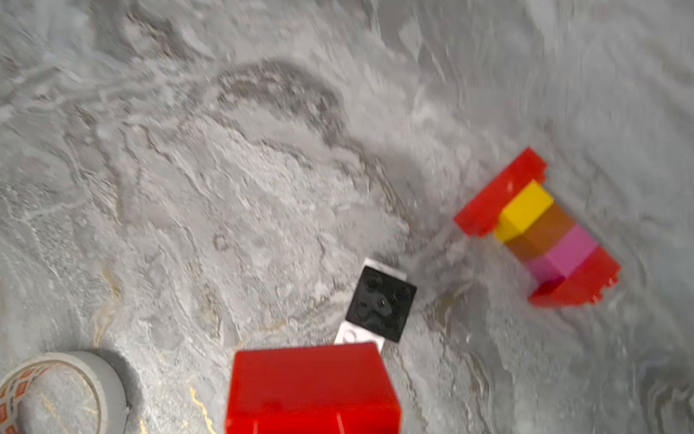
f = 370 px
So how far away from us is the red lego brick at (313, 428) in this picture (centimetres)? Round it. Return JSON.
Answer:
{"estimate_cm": 7}
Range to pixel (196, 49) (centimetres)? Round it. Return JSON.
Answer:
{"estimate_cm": 33}
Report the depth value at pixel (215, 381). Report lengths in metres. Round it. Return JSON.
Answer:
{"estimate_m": 0.25}
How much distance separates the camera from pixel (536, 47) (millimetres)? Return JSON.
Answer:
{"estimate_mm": 343}
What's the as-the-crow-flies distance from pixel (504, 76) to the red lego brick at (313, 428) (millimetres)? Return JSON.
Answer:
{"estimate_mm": 335}
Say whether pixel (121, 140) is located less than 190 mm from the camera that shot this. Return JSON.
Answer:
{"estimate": false}
